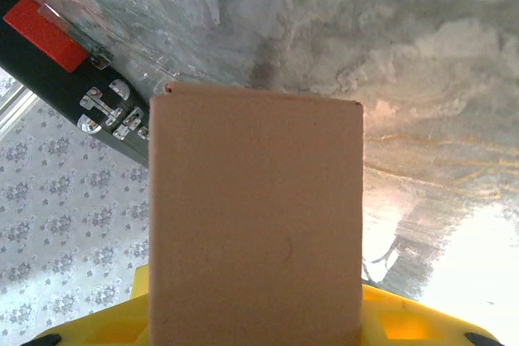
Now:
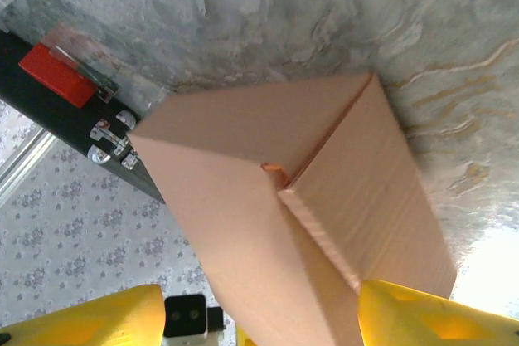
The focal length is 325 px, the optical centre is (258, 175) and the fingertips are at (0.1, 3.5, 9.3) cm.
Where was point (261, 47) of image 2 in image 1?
[278, 70]
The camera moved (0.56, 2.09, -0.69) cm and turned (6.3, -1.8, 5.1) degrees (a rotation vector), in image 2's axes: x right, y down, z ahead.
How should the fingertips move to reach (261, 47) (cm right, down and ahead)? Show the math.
In image 1: (278, 70)
Lens distortion: small
Corrected for the turn = (278, 70) rotated by (-6.3, 1.8, -5.1) degrees = (280, 106)
Parallax in y = 106 - 47 = 59 px
Pixels from centre = 106 - 175 = -69 px
Depth = (focal length * move down - pixels from centre * move ahead) / parallax = (325 * 2.09 - (-69) * (-0.69)) / 59 = (679.25 - 47.61) / 59 = 631.64 / 59 = 10.7 cm
Right of the camera = (x - centre x) * depth / focal length = (261 - 258) * 10.7 / 325 = 0.1 cm
Down from the camera = (y - centre y) * depth / focal length = (47 - 175) * 10.7 / 325 = -4.2 cm
Offset = (right, down, depth) - fingertips = (0.1, -4.2, 10.7) - (0.1, 3.5, 9.3) = (0.0, -7.7, 1.4) cm
Would closing now pinch that exact spot? no
